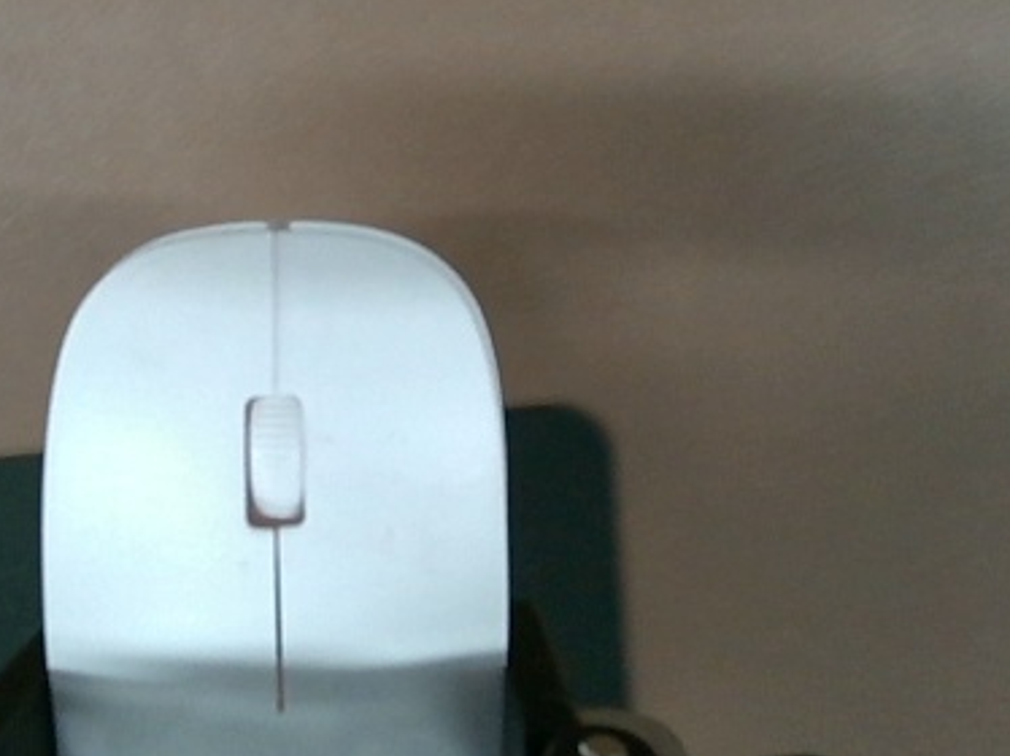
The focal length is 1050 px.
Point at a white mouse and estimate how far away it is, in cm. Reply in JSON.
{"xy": [276, 457], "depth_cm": 12.2}
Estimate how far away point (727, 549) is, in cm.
20.9
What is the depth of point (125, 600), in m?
0.122
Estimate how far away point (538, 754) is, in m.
0.120
